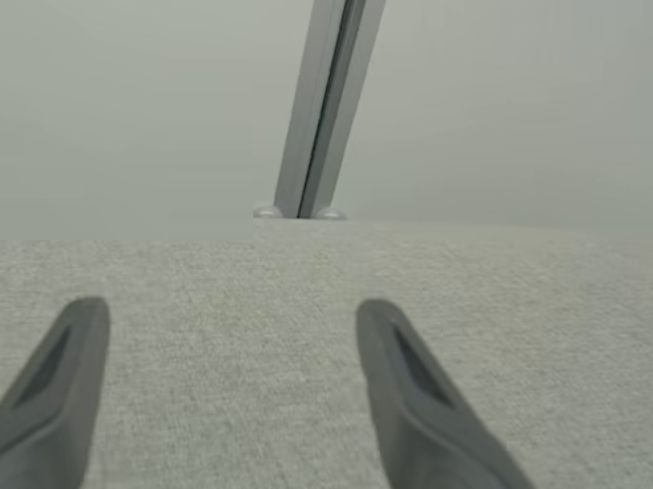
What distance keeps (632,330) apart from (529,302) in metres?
0.040

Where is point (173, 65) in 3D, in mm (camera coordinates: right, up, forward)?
(-128, 151, 542)

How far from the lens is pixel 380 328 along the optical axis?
95 millimetres

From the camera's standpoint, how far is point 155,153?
572mm

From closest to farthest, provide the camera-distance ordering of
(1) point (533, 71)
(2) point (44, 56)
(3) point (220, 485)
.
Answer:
(3) point (220, 485) → (2) point (44, 56) → (1) point (533, 71)

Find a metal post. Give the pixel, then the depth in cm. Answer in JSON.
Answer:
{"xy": [348, 16], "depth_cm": 59.5}

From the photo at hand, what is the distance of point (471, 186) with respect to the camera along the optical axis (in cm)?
71.2

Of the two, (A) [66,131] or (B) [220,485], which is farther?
(A) [66,131]

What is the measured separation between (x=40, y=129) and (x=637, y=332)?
1.517ft

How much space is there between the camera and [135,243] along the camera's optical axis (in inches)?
10.42

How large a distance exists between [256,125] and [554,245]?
1.048ft

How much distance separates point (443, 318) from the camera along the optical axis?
249 mm

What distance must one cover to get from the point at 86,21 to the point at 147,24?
0.048 metres

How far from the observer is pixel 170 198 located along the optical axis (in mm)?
597

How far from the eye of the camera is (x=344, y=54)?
60.8cm

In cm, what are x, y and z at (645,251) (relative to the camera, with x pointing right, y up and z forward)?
(17.2, -0.4, 37.0)

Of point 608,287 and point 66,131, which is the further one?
point 66,131

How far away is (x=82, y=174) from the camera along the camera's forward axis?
55.5 cm
